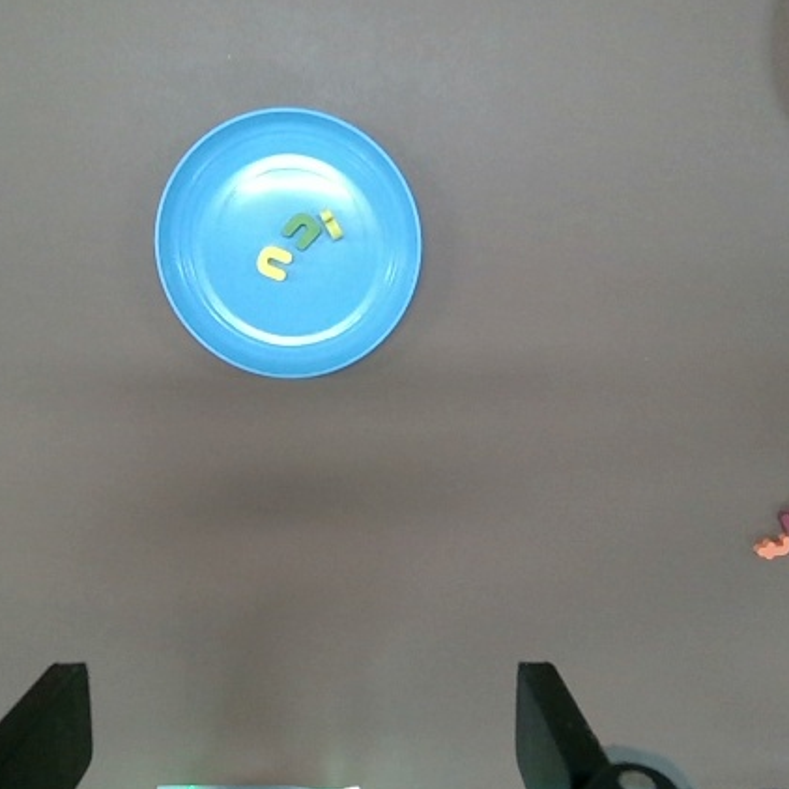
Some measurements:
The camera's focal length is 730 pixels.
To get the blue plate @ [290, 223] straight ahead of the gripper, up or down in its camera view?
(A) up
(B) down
A
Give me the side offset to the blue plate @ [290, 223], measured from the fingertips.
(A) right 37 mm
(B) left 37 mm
B
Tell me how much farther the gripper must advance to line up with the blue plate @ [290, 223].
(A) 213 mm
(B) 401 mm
B
